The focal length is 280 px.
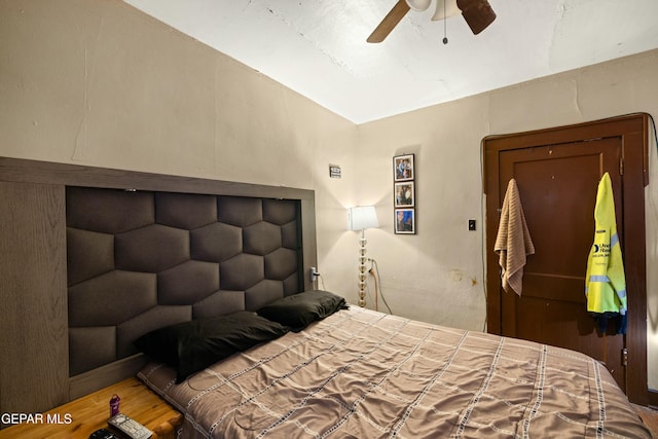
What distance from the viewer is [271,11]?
161cm

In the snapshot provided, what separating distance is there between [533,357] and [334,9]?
7.25 ft

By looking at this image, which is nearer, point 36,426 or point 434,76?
point 36,426

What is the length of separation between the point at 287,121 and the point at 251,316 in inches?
65.2

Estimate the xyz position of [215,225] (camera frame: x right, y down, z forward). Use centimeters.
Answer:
(-77, 4, 193)

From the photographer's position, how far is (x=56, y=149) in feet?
4.26

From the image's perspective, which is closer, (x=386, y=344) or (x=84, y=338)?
(x=84, y=338)

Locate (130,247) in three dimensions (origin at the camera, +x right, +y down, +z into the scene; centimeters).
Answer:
(-106, 15, 151)

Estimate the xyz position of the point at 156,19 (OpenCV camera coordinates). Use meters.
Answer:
(-1.00, -1.17, 1.64)

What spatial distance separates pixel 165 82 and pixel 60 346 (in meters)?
1.47

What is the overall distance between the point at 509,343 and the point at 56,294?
2377 mm

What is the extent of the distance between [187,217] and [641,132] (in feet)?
10.6

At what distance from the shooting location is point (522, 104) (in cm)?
249

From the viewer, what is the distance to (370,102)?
285 centimetres

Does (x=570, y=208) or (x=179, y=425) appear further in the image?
(x=570, y=208)

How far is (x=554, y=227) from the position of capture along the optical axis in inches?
93.5

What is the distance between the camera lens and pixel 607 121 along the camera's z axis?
2.16 m

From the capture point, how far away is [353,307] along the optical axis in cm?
246

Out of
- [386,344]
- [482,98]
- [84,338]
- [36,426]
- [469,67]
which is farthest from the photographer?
[482,98]

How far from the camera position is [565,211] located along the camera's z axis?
2.33 m

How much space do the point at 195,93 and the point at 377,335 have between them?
200 centimetres

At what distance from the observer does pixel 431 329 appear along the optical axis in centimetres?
197

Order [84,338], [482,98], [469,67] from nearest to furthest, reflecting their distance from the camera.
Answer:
[84,338], [469,67], [482,98]
